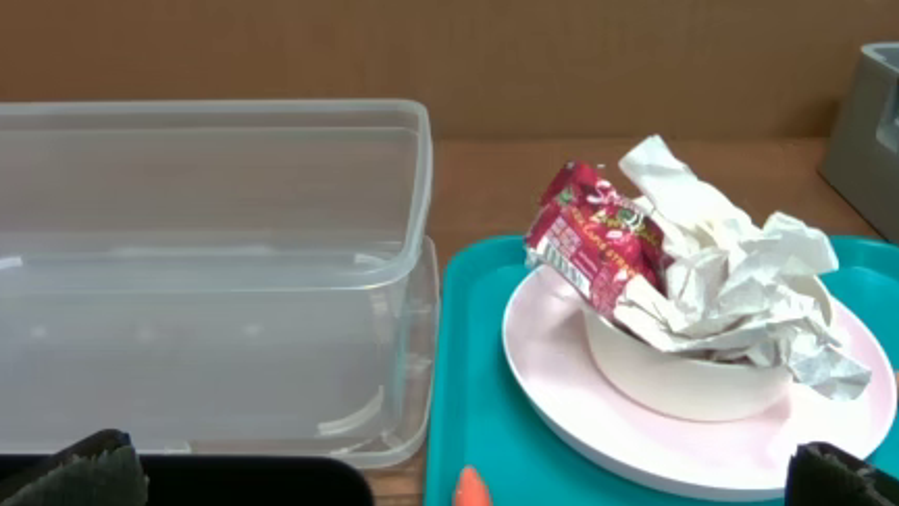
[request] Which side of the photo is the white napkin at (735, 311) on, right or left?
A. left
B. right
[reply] B
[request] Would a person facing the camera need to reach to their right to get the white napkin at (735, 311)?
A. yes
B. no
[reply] B
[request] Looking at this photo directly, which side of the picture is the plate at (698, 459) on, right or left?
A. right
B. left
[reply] A
